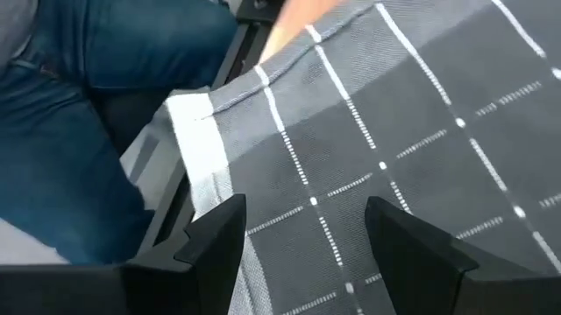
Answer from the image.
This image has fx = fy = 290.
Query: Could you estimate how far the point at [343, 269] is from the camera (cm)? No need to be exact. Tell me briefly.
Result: Looks like 11 centimeters.
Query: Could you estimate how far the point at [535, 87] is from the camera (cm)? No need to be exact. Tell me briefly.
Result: Looks like 10 centimeters.
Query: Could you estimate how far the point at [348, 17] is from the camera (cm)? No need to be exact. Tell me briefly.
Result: Looks like 13 centimeters.
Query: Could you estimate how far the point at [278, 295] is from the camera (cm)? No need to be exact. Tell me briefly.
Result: Looks like 11 centimeters.
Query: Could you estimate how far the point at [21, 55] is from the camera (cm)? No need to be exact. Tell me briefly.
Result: Looks like 48 centimeters.
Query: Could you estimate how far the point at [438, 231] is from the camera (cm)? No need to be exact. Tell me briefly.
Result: Looks like 8 centimeters.
